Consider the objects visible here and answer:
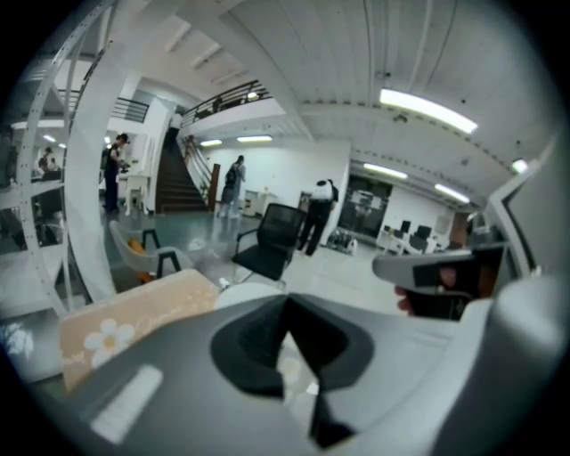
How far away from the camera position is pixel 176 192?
2577mm

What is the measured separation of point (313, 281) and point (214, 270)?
130.7 centimetres

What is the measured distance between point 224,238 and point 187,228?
67.6 cm

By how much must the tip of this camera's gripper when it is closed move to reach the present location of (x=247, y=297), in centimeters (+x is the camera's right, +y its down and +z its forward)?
(-7.3, 6.2, 9.8)

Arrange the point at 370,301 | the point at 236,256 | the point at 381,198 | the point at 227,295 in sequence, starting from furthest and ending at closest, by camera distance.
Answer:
the point at 381,198
the point at 370,301
the point at 236,256
the point at 227,295

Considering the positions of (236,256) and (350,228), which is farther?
(350,228)

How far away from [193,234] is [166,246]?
0.53 m

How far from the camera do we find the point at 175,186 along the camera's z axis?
2613mm

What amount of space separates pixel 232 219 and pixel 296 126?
2705 millimetres

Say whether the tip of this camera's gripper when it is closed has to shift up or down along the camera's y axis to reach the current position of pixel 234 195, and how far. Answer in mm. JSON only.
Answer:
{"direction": "up", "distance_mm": 803}

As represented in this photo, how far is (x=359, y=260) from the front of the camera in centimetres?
296.6

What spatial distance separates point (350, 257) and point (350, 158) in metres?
2.78

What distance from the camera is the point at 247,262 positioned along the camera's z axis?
1119 millimetres

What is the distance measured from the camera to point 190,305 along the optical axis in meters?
0.38

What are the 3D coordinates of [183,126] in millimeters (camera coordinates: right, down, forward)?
(-3879, -3922, 3623)

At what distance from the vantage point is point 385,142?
7.384ft

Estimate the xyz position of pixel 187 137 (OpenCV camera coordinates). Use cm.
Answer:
(-324.6, -301.8, 333.9)

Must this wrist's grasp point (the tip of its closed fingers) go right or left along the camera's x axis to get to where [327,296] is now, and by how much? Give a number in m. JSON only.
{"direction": "right", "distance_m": 0.518}

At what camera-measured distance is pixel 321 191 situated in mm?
2157

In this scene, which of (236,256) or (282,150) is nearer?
(236,256)

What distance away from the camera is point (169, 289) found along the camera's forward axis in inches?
15.95

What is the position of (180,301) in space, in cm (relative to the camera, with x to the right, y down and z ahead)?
(-38.3, 26.5, 37.9)

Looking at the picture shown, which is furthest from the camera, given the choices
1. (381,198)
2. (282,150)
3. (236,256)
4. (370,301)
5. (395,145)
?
(381,198)

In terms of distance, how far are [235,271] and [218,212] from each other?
7.340 ft

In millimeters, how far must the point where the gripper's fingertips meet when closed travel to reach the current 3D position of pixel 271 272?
1019

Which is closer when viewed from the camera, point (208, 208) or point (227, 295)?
point (227, 295)

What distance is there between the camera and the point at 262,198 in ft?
11.45
